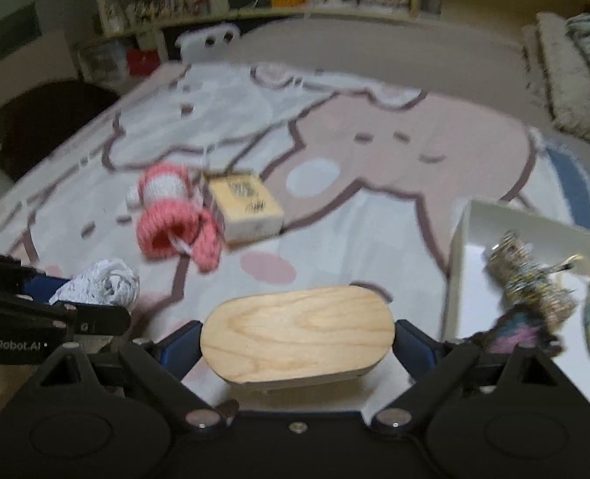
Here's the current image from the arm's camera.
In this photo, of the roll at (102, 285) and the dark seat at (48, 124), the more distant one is the dark seat.
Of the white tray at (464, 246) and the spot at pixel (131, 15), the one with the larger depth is the spot at pixel (131, 15).
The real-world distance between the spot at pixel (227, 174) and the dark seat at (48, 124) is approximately nine hundred thirty-eight millimetres.
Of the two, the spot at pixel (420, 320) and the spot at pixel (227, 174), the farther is the spot at pixel (227, 174).
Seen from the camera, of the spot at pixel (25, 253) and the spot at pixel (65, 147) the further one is the spot at pixel (65, 147).
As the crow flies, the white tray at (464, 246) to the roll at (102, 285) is two hundred thirty-five millimetres.
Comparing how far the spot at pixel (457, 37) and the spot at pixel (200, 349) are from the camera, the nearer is the spot at pixel (200, 349).
